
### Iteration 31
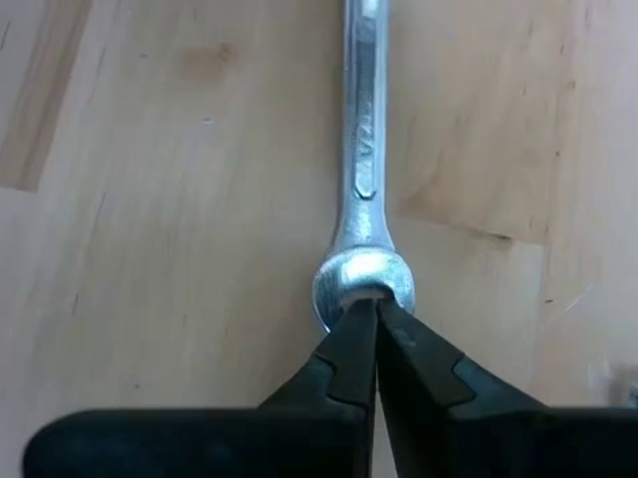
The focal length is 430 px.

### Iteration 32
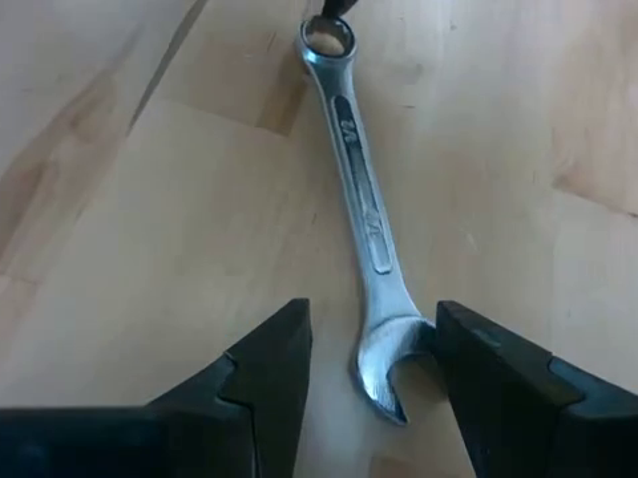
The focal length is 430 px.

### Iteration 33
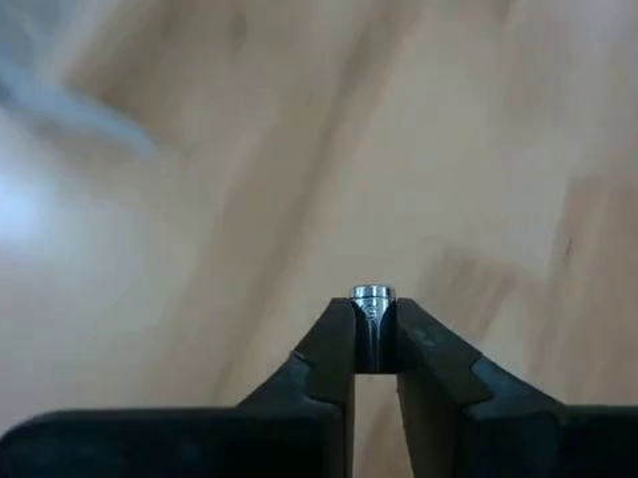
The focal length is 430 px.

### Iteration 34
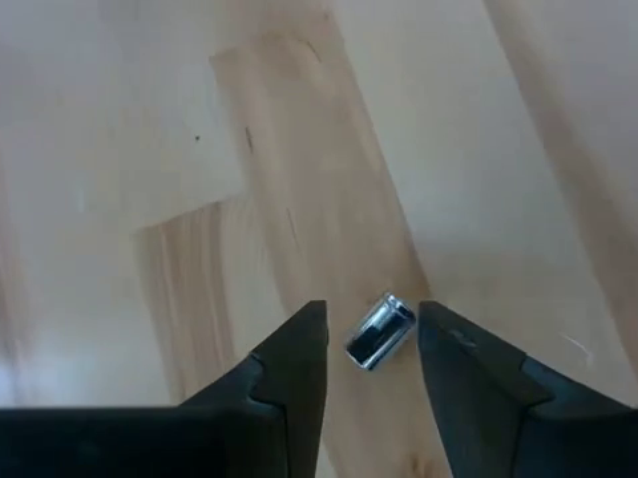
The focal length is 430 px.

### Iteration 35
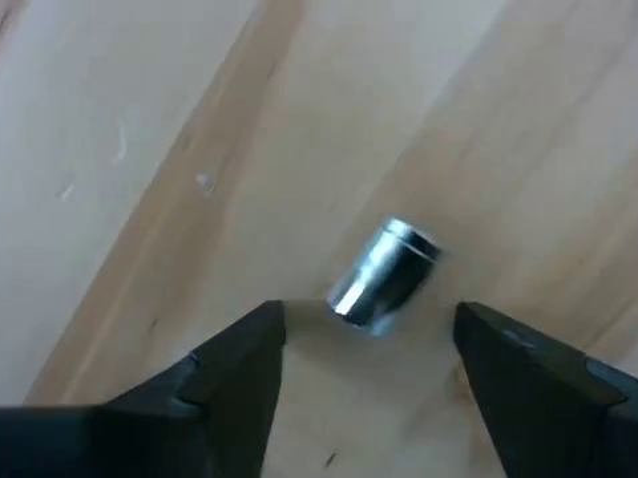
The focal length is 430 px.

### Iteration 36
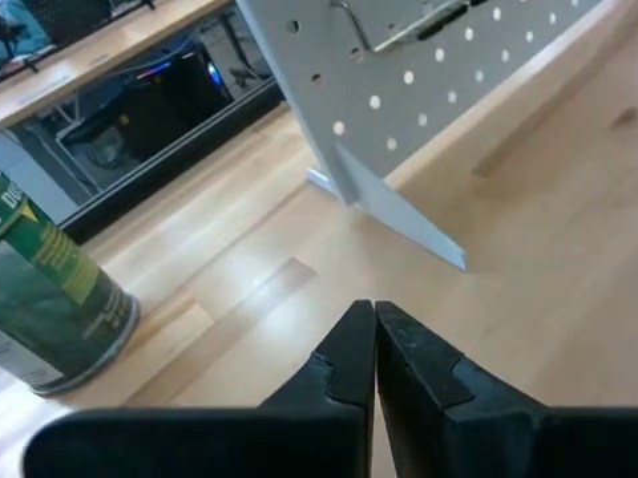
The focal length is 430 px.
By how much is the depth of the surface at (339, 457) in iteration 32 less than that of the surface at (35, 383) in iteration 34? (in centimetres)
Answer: 6.3 centimetres
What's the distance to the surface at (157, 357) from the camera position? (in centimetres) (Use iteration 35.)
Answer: 11.2 centimetres
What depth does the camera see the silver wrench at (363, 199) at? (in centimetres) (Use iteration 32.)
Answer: 10.5 centimetres
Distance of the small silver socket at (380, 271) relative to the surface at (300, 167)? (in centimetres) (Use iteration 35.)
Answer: 3.1 centimetres
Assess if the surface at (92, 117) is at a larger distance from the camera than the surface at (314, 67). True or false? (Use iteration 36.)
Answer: True
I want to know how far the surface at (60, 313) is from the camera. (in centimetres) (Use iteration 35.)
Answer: 11.1 centimetres
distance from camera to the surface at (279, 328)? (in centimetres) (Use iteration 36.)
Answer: 20.0 centimetres
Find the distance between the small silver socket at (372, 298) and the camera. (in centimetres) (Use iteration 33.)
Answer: 10.5 centimetres
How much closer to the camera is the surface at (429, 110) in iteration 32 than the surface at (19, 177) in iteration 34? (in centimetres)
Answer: 3.7 centimetres
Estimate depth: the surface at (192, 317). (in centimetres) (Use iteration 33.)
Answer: 16.0 centimetres
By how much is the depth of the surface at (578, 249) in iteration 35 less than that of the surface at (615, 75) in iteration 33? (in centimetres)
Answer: 8.0 centimetres
